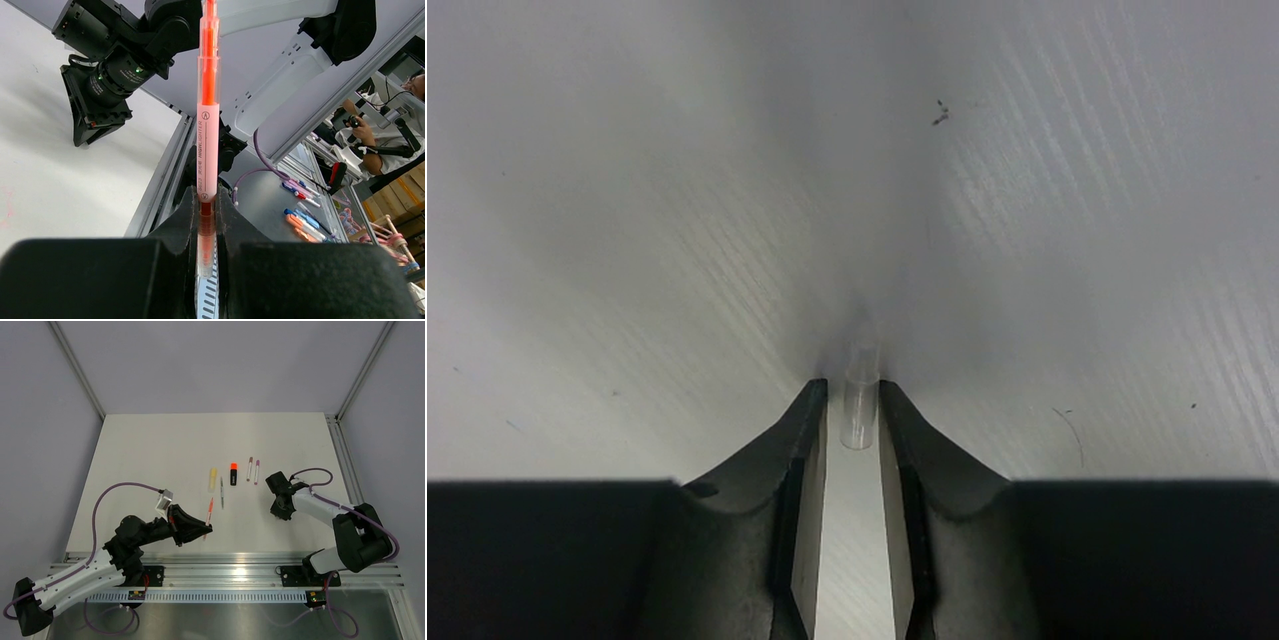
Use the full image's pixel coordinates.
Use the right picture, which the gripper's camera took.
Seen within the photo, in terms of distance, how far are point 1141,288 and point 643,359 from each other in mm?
137

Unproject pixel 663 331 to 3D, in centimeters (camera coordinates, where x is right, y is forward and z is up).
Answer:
(-5.3, 14.3, -0.2)

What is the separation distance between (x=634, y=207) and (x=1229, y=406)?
0.576 feet

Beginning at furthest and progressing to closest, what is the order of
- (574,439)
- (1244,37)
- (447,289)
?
(574,439) → (447,289) → (1244,37)

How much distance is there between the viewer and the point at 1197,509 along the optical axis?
0.109 feet

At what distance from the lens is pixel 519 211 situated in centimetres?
12.8

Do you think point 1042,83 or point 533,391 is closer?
point 1042,83

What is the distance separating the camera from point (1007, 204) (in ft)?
0.413

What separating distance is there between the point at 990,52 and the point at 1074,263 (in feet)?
0.179

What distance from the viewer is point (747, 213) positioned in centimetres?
12.8

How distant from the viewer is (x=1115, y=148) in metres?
0.120

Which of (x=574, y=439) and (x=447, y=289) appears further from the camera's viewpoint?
(x=574, y=439)

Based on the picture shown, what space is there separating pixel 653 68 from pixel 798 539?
0.334 ft

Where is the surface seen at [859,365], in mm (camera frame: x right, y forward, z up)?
(0, 147, -11)

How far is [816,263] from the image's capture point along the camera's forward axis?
133mm

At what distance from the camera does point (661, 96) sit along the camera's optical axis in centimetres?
11.5

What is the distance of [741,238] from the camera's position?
0.428 ft
